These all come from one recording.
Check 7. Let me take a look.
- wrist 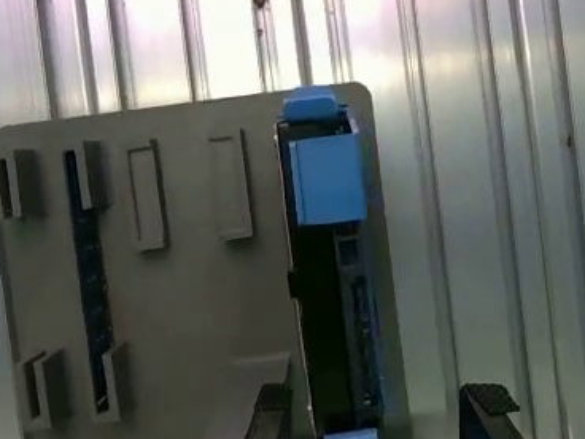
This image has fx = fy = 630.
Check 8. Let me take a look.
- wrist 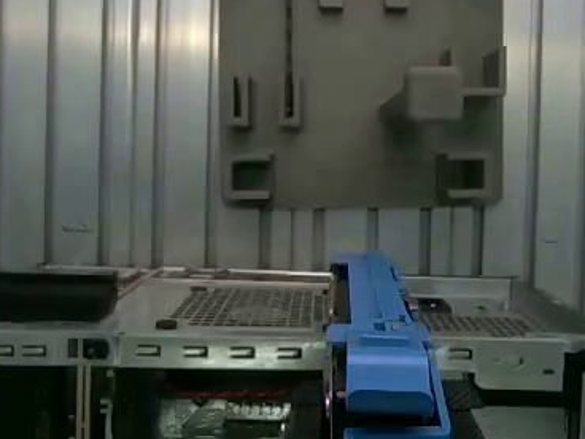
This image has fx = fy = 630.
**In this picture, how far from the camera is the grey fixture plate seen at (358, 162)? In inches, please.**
About 18.2in from the camera.

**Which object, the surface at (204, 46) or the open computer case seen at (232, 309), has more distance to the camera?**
The surface at (204, 46) lies farther out.

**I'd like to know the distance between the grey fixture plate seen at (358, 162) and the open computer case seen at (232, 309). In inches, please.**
The distance is about 6.4in.

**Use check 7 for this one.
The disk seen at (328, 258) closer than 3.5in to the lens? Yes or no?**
no

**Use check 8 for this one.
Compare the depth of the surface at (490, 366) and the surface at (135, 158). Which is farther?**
My answer is the surface at (135, 158).

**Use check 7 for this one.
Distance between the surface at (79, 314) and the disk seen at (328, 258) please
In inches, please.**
The distance is about 7.2in.

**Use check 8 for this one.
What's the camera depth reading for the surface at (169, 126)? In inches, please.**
Maybe 18.6in.

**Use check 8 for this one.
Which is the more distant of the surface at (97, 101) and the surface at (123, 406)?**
The farther one is the surface at (97, 101).

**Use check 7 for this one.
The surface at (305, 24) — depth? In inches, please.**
Roughly 13.5in.

